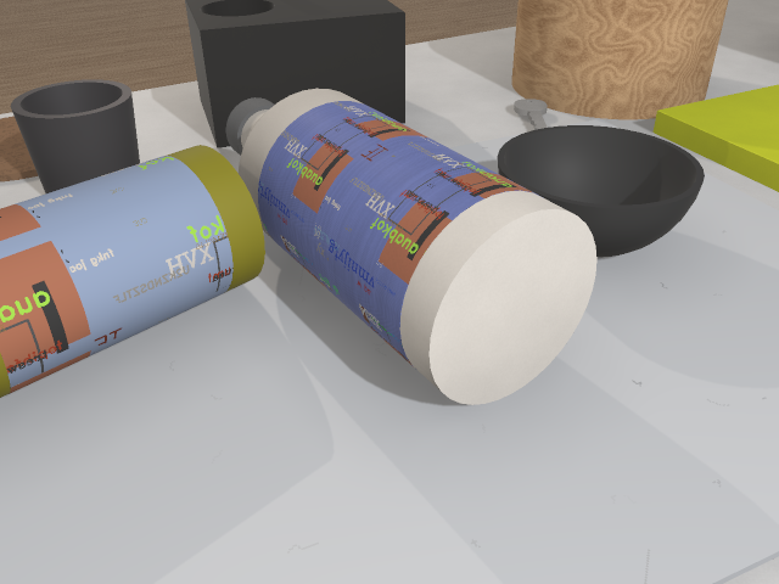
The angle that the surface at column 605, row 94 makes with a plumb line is 0°.
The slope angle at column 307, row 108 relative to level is 14°.
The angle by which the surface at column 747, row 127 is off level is 0°.
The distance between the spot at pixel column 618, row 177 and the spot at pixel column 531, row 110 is 13.0 cm.
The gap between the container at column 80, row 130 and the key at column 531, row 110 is 22.9 cm.
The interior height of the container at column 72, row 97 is 4.2 cm.
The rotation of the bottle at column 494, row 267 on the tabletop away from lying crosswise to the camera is 56°.
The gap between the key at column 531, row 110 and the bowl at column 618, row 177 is 8.6 cm.
